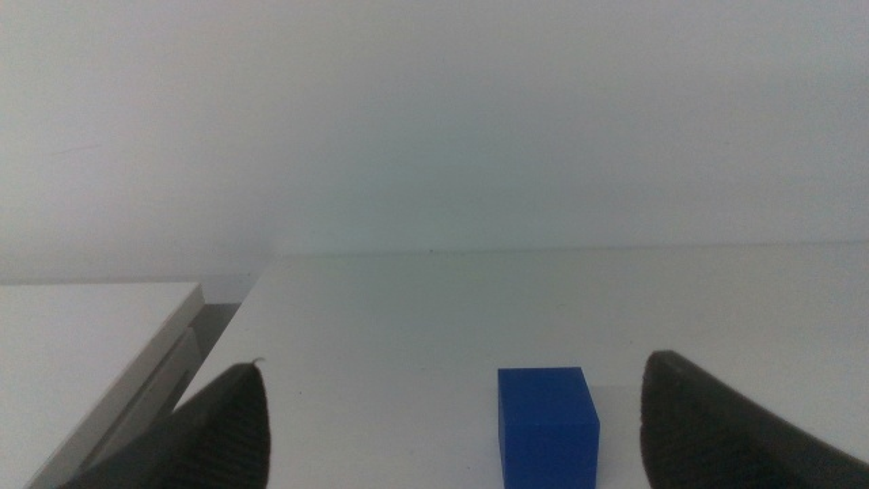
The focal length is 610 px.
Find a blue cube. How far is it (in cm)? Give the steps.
Location: (547, 416)
Opposite edges: (500, 428), (599, 428)
Span in pixels = 599 - 500 = 99 px
True span ≈ 5.0 cm
Distance from the camera = focal length × true span / span in pixels = 610 × 5.0 / 99 = 30.8 cm
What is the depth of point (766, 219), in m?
0.617
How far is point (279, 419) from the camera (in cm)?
41.6
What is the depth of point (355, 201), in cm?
62.9
